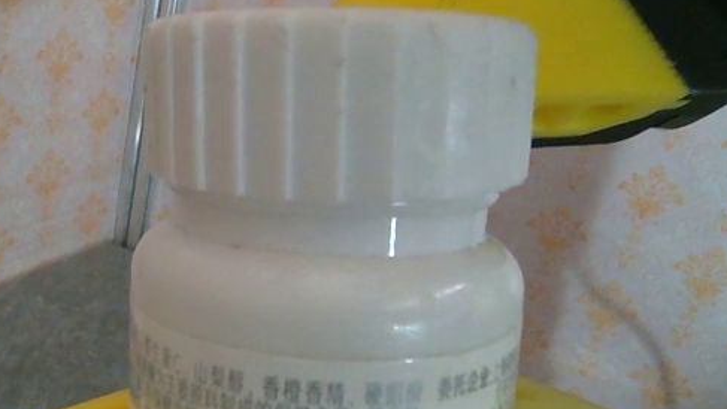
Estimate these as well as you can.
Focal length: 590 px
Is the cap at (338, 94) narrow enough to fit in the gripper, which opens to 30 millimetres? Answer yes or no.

yes

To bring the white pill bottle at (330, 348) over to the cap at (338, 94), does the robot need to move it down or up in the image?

up

